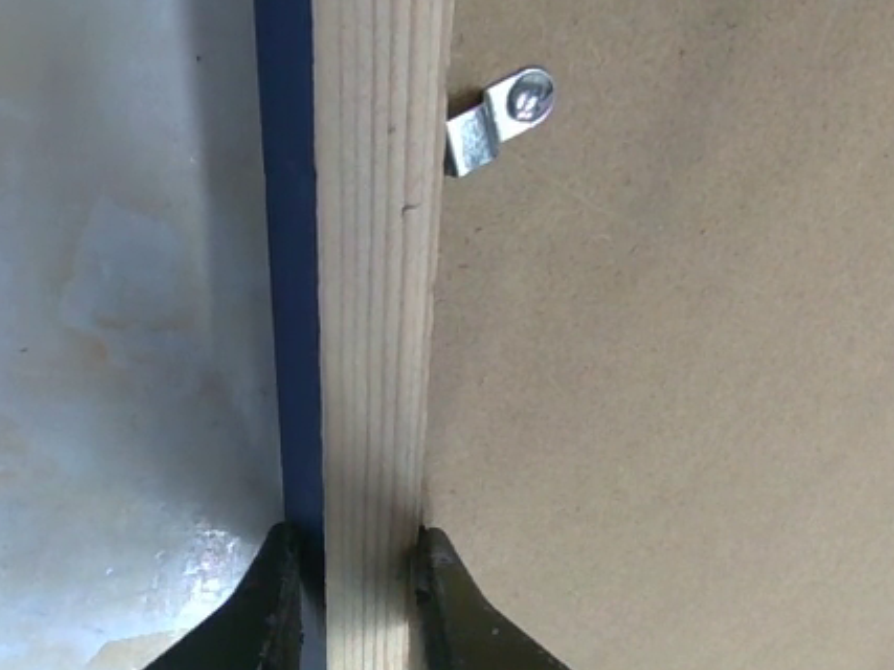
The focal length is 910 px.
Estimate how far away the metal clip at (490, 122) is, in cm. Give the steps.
Actual span: about 1.7 cm
Opposite edges: (446, 158), (550, 76)
Apparent span = sqrt((550 - 446)^2 + (158 - 76)^2) = 132 px
Distance from the camera = focal length * actual span / apparent span = 910 * 1.7 / 132 = 11.7 cm
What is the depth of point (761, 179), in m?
0.14
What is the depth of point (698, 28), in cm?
12.1
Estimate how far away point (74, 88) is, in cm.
9.7
